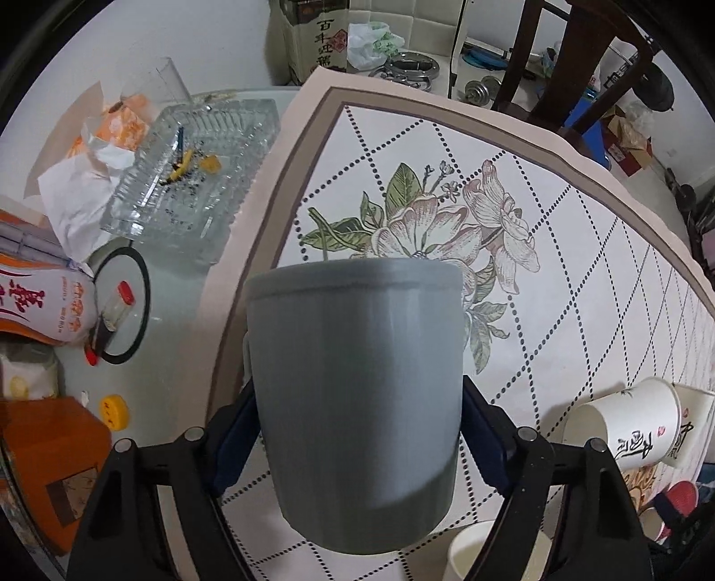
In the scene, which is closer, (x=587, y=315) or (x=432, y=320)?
(x=432, y=320)

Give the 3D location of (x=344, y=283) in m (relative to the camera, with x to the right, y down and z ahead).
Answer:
(-0.004, -0.005, 0.068)

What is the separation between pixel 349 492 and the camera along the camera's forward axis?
0.223ft

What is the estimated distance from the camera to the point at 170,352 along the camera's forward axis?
0.168 m

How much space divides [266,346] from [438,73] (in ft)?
2.866

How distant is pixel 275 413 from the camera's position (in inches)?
3.05

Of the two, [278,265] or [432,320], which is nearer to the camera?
[432,320]

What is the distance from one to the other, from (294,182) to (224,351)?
128mm

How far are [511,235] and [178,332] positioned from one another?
0.258m

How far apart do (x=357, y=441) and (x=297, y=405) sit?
0.020m

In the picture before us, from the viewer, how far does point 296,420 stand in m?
0.073

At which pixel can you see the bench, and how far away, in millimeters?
(581,223), 179 millimeters

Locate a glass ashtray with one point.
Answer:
(192,174)

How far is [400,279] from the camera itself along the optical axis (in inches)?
2.75

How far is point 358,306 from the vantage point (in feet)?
0.223

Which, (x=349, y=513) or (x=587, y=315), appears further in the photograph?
(x=587, y=315)

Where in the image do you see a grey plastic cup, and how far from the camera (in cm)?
(357, 402), 6.8 cm

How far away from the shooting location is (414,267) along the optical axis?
7.2cm

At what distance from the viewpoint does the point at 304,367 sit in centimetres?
7.1

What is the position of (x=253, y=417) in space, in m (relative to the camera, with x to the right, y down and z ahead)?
(-0.039, 0.043, 0.091)
